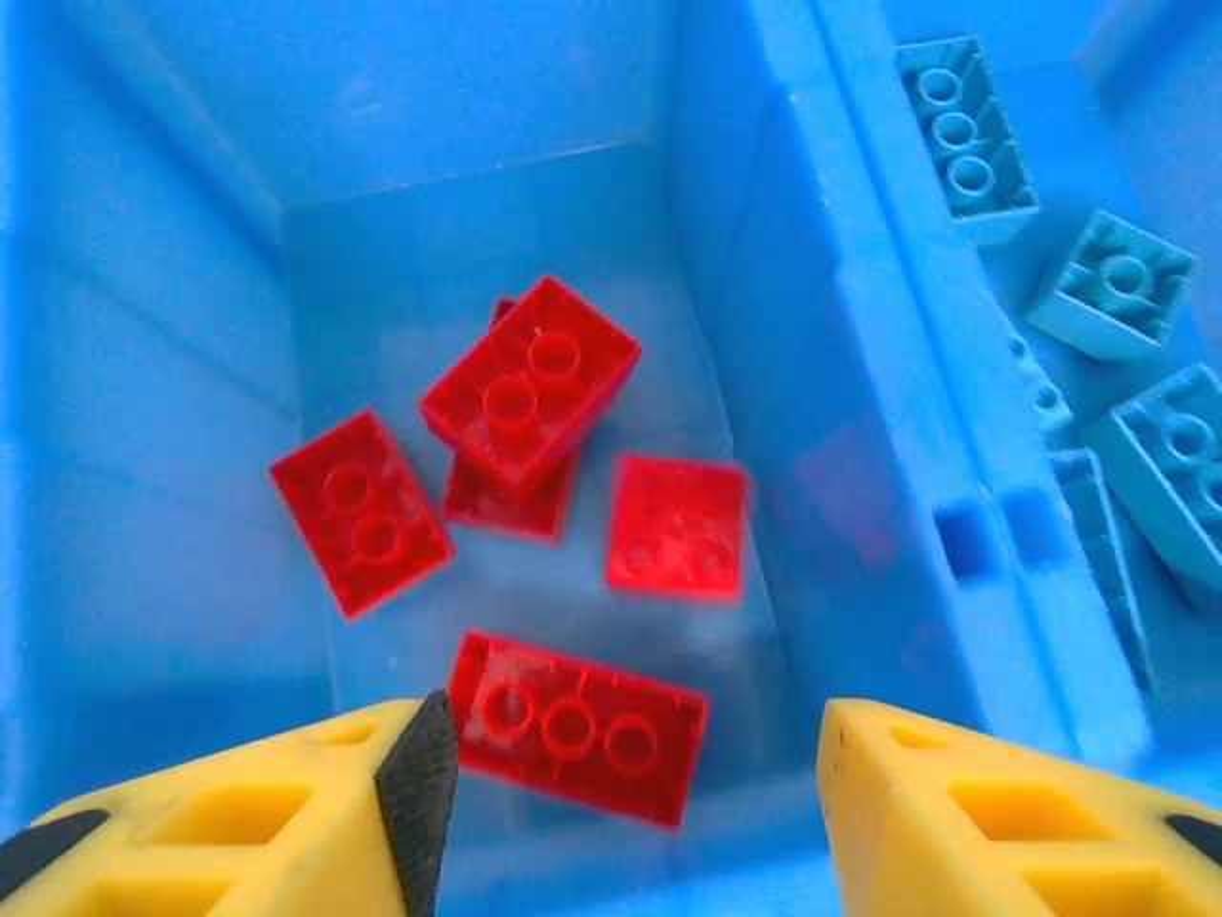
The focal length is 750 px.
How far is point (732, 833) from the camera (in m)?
0.178
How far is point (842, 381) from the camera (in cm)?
12.7
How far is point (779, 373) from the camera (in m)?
0.162
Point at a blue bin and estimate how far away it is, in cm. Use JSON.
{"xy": [273, 205], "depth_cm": 23.2}
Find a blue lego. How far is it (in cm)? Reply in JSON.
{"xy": [1110, 300], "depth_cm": 21.1}
